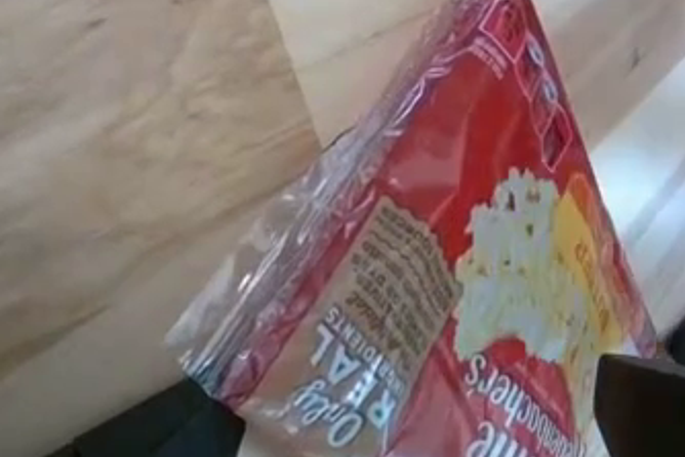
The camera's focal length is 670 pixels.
**Question:** How far forward, along the gripper's axis, is the red popcorn bag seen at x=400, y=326 from the tips of the jaws in mm?
**Answer:** 15

**Question:** I need to point straight at the red popcorn bag. How much left/right, how much up/down in mm? Count right and down as positive.
**Answer:** -1, -5

